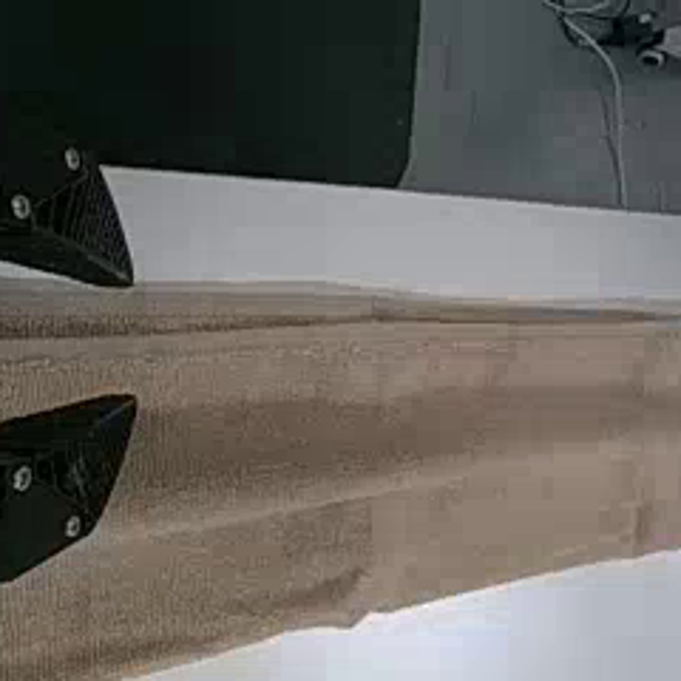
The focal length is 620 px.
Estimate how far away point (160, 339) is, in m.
0.240
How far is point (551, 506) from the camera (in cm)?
34.3
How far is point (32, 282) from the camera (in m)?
0.232
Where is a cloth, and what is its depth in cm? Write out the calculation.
Position in the image: (401, 449)
Edges: (330, 290), (330, 625)
Size in the image = 625 - 290 = 335 px
Real size: about 15.6 cm
Distance = focal length * real size / size in the image = 620 * 15.6 / 335 = 28.9 cm
